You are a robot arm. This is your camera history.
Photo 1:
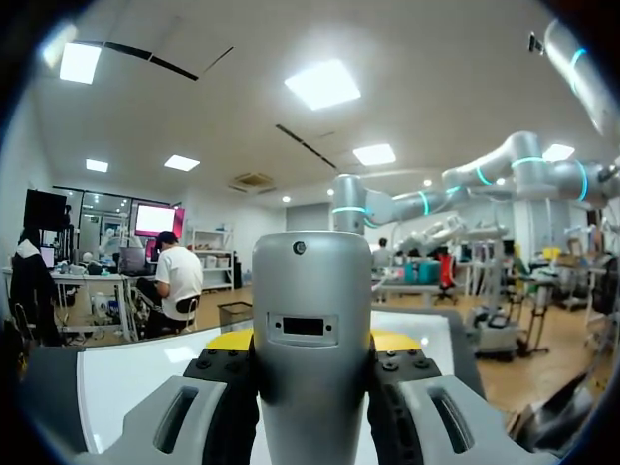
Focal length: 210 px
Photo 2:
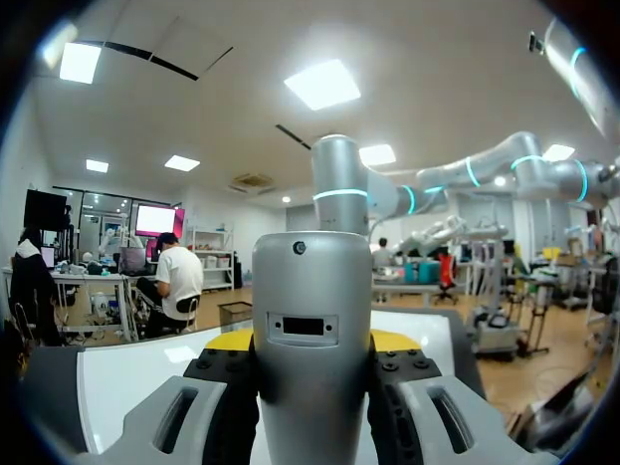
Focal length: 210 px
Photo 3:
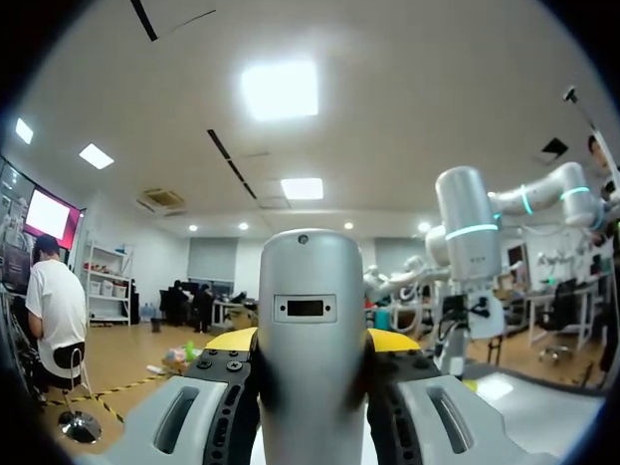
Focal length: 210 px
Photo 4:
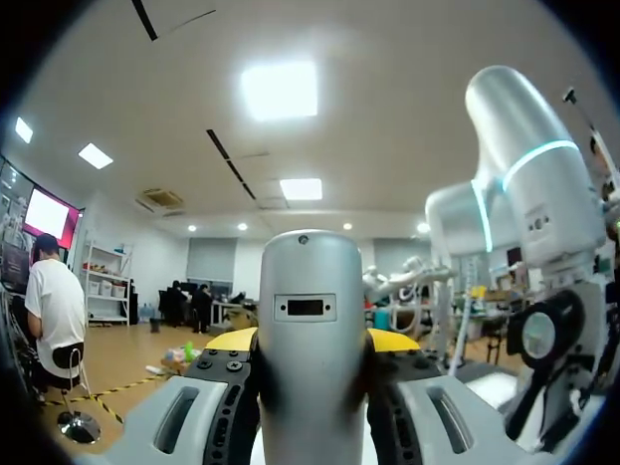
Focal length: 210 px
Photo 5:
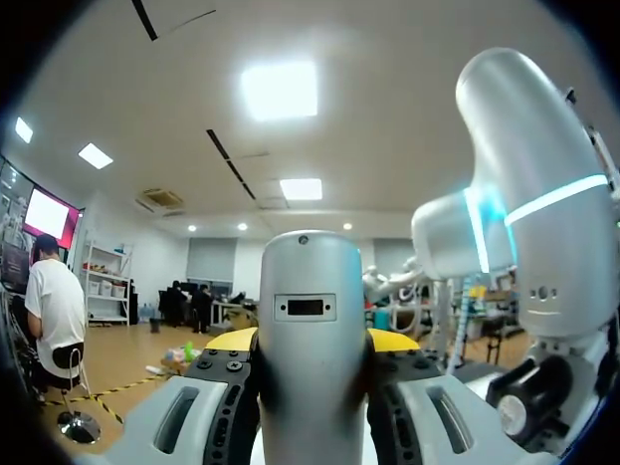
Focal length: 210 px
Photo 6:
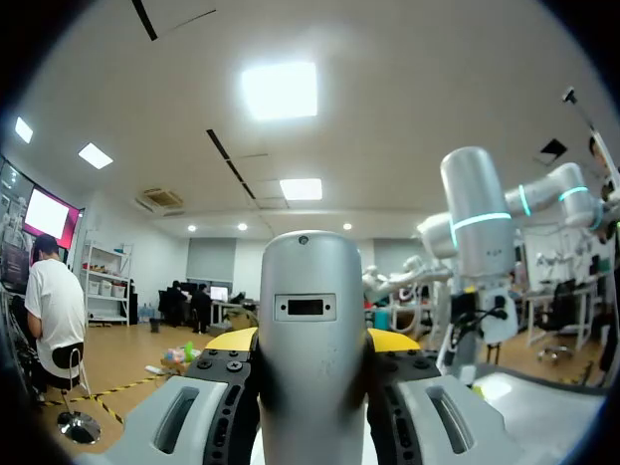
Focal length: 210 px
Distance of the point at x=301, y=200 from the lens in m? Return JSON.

{"answer_m": 3.66}

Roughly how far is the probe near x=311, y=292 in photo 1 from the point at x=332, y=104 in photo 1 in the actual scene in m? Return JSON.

{"answer_m": 2.52}

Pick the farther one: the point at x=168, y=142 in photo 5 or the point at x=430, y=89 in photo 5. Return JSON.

{"answer": "point at x=168, y=142 in photo 5"}

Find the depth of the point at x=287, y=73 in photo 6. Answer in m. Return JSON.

{"answer_m": 1.30}

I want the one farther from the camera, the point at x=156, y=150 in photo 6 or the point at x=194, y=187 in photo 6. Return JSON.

{"answer": "point at x=194, y=187 in photo 6"}

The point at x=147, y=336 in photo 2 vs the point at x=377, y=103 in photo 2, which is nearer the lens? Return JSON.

{"answer": "point at x=147, y=336 in photo 2"}

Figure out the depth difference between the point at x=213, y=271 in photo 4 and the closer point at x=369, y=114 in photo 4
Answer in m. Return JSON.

{"answer_m": 3.33}

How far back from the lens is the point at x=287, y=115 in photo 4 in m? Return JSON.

{"answer_m": 1.76}

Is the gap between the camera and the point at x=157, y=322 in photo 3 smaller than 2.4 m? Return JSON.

{"answer": false}

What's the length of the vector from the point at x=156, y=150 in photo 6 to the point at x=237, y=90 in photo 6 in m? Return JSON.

{"answer_m": 1.46}

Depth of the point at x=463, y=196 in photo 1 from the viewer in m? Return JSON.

{"answer_m": 0.66}

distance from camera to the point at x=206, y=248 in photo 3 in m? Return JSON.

{"answer_m": 5.30}

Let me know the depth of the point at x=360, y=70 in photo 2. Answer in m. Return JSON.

{"answer_m": 1.52}

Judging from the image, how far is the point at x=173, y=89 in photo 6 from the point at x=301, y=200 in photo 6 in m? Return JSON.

{"answer_m": 2.73}

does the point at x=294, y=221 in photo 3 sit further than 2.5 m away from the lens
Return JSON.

{"answer": true}

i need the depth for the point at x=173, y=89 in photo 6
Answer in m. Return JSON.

{"answer_m": 1.29}

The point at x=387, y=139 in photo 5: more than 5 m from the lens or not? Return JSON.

{"answer": false}

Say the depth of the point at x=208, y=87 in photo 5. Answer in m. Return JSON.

{"answer_m": 1.37}

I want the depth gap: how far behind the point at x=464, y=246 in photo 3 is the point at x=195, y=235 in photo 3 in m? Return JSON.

{"answer_m": 5.01}

